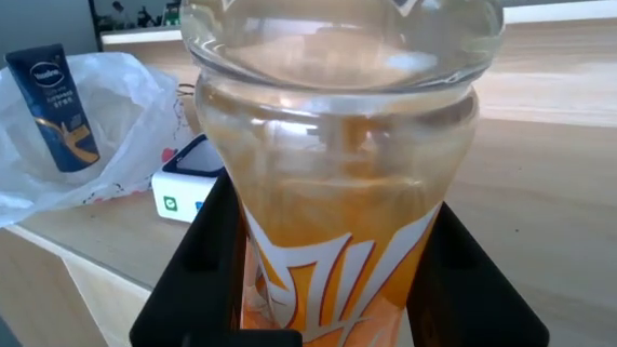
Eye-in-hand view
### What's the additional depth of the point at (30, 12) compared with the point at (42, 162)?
approximately 251 mm

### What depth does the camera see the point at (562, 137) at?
approximately 516 mm

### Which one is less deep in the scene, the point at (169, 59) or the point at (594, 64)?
the point at (594, 64)

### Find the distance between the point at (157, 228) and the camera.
approximately 414 mm

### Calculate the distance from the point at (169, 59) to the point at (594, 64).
approximately 802 mm

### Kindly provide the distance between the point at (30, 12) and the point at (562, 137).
approximately 1084 mm

